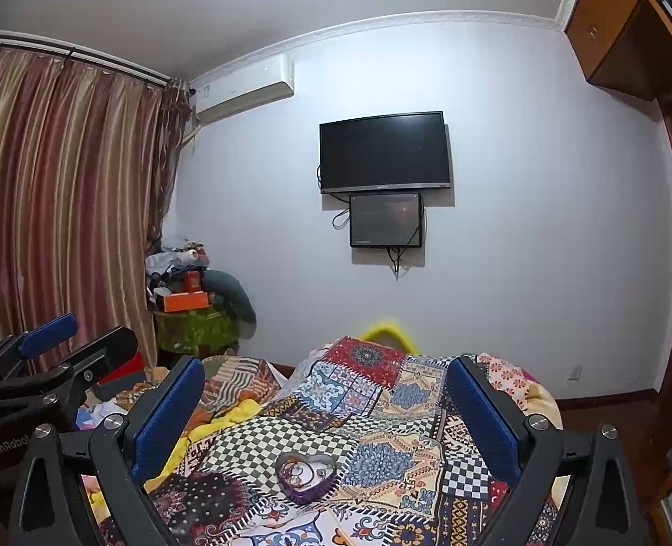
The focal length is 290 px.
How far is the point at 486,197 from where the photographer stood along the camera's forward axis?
1386mm

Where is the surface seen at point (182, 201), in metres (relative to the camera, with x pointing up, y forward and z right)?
(0.593, 2.129, -1.254)

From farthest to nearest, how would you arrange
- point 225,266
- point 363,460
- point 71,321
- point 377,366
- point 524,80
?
point 225,266
point 524,80
point 377,366
point 363,460
point 71,321

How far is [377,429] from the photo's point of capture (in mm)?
562

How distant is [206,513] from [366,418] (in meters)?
0.453

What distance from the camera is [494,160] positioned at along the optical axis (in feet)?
4.414

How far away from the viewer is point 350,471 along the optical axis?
0.422 m

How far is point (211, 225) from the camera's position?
2.029 metres

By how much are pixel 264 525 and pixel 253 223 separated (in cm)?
181.3

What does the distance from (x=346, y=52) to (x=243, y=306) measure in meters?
1.846

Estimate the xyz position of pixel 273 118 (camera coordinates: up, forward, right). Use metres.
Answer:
(1.063, 1.789, -0.418)

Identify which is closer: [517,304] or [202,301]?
[517,304]

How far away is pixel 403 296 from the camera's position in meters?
1.599

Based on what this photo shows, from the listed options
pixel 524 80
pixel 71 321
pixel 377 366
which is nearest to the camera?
pixel 71 321

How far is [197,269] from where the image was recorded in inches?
65.79

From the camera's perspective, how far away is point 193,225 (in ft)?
6.883

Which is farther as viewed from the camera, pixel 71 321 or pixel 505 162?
pixel 505 162

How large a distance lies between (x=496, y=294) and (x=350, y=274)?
0.840m

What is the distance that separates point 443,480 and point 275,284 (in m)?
1.634

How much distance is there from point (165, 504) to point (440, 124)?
1.777m

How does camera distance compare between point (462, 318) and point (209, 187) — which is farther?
point (209, 187)

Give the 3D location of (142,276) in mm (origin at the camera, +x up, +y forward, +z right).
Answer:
(-20, 1687, -1312)

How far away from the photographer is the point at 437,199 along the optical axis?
148.2cm
